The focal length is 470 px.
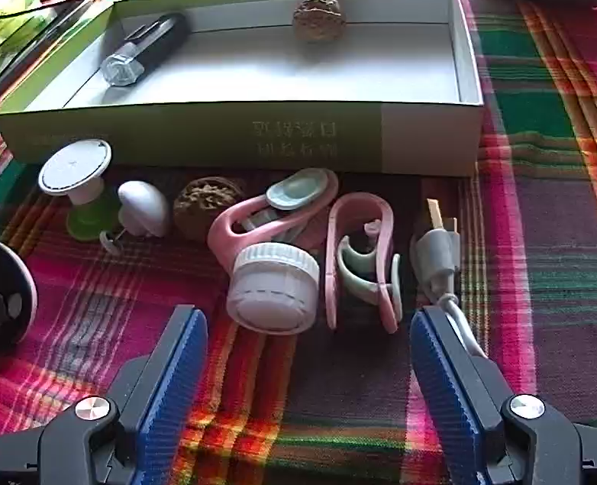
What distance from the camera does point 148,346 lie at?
15.4 centimetres

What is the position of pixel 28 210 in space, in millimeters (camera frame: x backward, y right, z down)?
(-211, -137, -14)

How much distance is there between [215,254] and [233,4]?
203 millimetres

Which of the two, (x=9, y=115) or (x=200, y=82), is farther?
(x=200, y=82)

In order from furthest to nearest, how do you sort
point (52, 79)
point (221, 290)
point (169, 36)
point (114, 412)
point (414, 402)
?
point (169, 36) → point (52, 79) → point (221, 290) → point (414, 402) → point (114, 412)

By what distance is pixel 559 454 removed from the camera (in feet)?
0.21

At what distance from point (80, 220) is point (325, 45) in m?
0.17

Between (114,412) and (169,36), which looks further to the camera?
(169,36)

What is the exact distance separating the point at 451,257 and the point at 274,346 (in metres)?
0.06

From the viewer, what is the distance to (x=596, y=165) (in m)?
0.18

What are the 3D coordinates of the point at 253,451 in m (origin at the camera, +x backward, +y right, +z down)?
(-0.123, -0.013, 0.059)

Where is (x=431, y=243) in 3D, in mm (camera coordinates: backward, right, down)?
(-146, 42, 1)

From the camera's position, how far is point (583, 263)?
0.485 feet

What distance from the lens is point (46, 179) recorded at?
0.567ft

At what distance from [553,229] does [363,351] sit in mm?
87

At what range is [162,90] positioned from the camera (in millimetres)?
258

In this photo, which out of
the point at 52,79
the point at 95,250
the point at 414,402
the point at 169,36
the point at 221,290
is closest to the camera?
the point at 414,402

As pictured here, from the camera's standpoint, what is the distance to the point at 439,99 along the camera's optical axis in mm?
215

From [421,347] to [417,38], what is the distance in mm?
211

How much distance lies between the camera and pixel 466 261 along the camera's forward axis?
15.8 cm

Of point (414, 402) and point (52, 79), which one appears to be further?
point (52, 79)

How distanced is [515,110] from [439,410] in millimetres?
167

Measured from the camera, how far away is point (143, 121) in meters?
0.19
